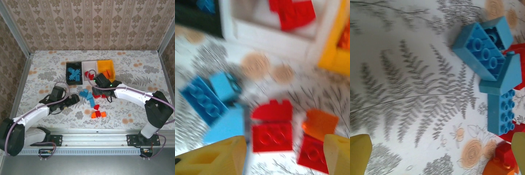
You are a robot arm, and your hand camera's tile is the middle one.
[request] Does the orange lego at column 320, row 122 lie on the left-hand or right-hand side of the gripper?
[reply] right
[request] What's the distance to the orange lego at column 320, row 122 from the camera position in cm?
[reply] 16.4
